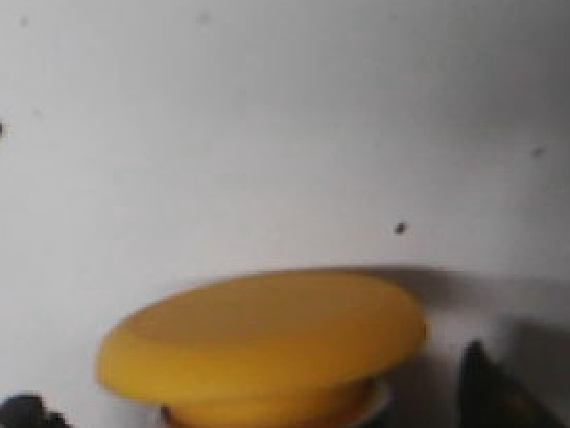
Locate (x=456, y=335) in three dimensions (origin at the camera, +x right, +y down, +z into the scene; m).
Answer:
(0.022, 0.015, 0.133)

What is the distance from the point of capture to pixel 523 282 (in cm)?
13.0

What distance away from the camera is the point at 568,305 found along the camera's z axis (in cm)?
13.0

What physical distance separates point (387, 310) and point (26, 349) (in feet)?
0.194

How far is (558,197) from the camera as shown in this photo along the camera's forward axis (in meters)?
0.128

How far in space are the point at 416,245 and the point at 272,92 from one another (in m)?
0.027

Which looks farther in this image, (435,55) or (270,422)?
(435,55)

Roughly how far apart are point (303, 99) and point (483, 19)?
0.97 inches

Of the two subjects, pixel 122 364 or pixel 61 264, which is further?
pixel 61 264

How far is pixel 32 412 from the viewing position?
10.6 cm

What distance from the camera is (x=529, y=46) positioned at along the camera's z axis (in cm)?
12.7

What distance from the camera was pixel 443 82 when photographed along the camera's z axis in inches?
5.12

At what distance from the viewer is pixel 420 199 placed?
0.434ft

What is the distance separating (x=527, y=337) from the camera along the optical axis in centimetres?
13.1

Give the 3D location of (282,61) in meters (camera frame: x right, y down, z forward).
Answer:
(0.000, -0.020, 0.134)

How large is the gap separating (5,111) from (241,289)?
44 mm

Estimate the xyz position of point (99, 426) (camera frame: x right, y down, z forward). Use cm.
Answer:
(-2.6, 3.0, 14.6)

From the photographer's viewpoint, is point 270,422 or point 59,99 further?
point 59,99

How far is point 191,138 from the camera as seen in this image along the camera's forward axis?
0.138m
